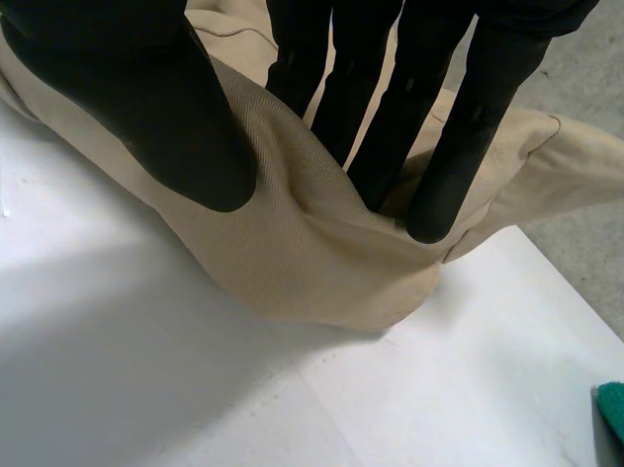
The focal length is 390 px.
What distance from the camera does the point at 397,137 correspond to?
0.125 meters

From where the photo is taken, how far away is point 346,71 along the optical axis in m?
0.127

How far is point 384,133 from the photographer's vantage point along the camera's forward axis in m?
0.125

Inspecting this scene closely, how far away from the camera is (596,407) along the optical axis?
341 mm

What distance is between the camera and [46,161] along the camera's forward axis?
15.3 cm

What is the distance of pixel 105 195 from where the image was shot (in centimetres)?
15.9

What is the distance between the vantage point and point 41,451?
0.345ft

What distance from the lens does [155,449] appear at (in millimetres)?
120
